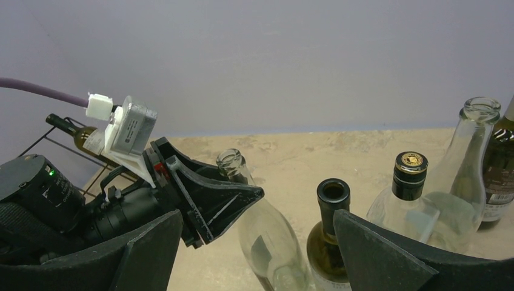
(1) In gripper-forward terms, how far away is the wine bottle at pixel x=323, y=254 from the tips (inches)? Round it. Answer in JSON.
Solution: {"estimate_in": 2}
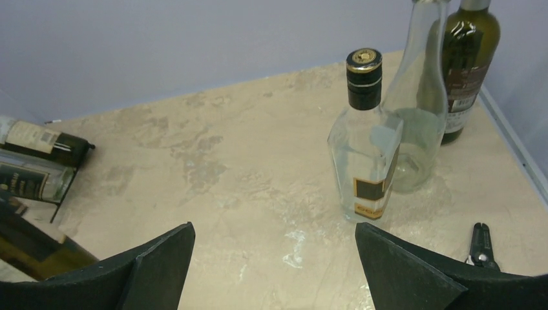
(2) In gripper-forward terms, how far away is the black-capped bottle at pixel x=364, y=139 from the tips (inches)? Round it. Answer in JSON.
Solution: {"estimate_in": 5}
